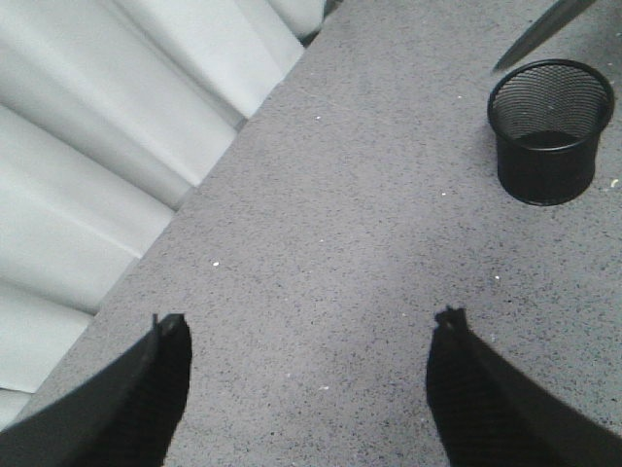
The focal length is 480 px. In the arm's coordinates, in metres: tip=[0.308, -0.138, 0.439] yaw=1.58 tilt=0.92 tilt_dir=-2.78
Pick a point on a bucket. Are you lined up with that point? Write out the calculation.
Bucket: at (550, 131)
Spot straight below the gripper: (467, 434)
Offset right in the picture ≈ 0.110 m
Offset up in the picture ≈ 0.260 m
Picture right, in the arm's axes = (cos(yaw), sin(yaw)) = (cos(1.58), sin(1.58)) = (-0.009, 1.000)
Picture up, in the arm's axes = (-sin(yaw), cos(yaw)) = (-1.000, -0.009)
Move = offset right × picture right + offset up × picture up = 0.110 × (-0.009, 1.000) + 0.260 × (-1.000, -0.009) = (-0.261, 0.108) m
Goal = tip + move = (0.308, -0.138) + (-0.261, 0.108) = (0.047, -0.030) m
Length of the move = √((-0.261)² + 0.108²) = 0.282 m
Lined up (within 0.02 m)? 0.282 ≥ 0.02, so no
